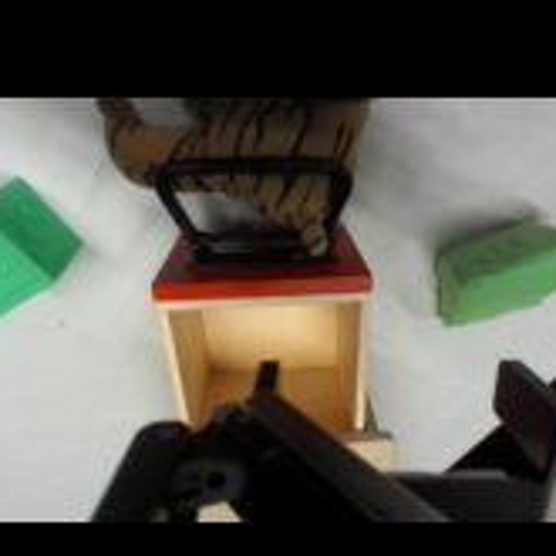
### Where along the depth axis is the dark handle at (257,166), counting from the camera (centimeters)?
21.0

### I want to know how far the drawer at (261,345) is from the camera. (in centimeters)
33.2

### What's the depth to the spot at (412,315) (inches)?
13.3

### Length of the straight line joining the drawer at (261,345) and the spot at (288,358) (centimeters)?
2.6

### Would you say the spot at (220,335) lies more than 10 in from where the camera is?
Yes

